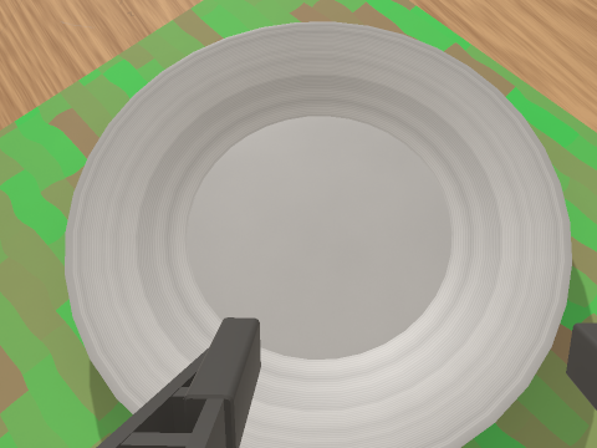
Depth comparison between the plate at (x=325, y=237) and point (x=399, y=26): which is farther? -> Point (x=399, y=26) is further.
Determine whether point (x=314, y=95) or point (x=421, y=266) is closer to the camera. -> Point (x=421, y=266), by the look of it.
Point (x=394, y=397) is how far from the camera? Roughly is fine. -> Estimated at 191 mm.
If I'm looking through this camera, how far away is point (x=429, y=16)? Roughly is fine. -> The camera is 288 mm from point (x=429, y=16).
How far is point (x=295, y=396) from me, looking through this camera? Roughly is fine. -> Close to 196 mm.
